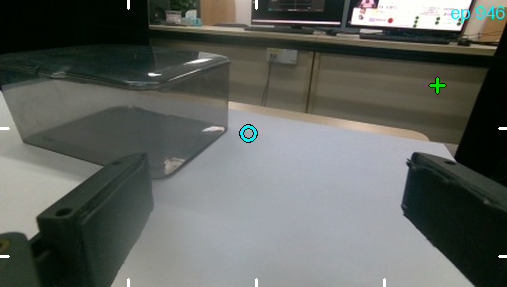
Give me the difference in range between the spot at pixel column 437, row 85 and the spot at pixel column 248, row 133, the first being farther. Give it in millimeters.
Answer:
908mm
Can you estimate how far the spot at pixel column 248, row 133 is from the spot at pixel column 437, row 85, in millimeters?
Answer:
1323mm
